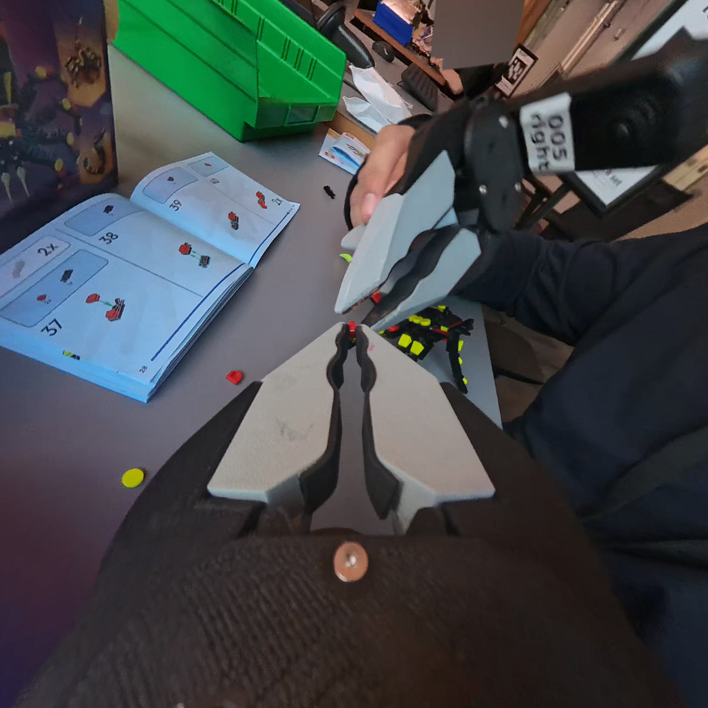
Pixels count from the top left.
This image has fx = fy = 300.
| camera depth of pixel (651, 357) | 9.5 inches |
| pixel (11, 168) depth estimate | 6.0 inches |
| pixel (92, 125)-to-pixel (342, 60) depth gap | 9.3 inches |
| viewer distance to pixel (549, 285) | 14.1 inches |
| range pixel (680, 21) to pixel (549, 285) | 22.9 inches |
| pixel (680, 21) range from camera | 19.6 inches |
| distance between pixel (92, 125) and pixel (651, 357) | 17.1 inches |
